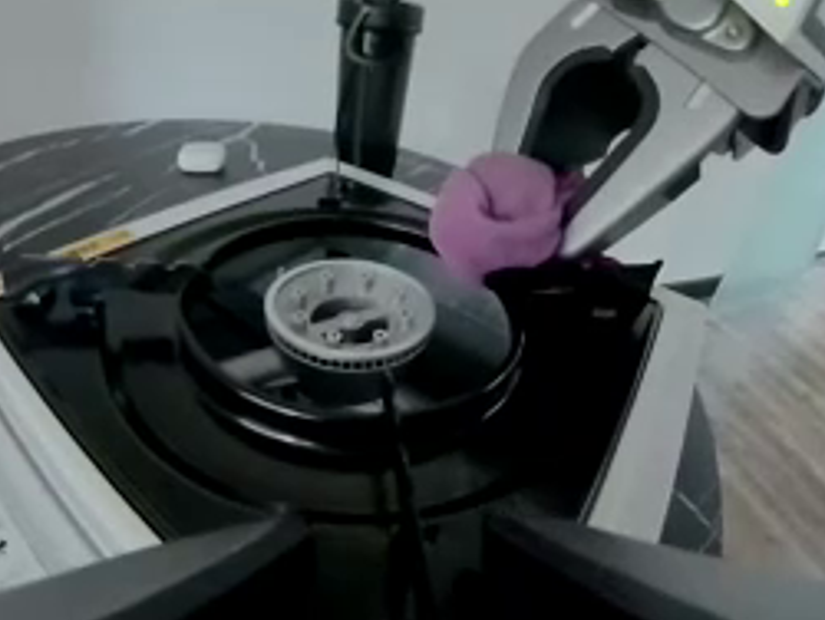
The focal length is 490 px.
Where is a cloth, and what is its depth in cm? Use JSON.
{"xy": [496, 216], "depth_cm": 19.0}
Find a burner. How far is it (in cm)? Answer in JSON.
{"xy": [341, 314], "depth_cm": 20.2}
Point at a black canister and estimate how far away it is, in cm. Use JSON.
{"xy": [384, 70], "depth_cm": 47.4}
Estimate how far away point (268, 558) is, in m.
0.092
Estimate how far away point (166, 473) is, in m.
0.120
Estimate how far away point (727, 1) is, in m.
0.149
